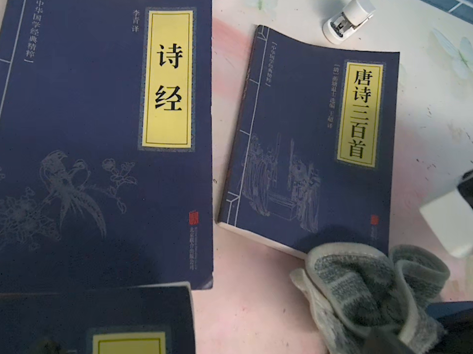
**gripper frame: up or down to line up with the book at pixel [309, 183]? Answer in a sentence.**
The gripper should go down.

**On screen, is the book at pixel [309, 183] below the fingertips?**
No.

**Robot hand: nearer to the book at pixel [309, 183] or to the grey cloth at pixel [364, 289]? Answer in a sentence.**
Closer one's the grey cloth.

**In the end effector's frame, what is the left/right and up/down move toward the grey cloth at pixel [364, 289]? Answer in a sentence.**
It's 0.094 m right and 0.078 m down.

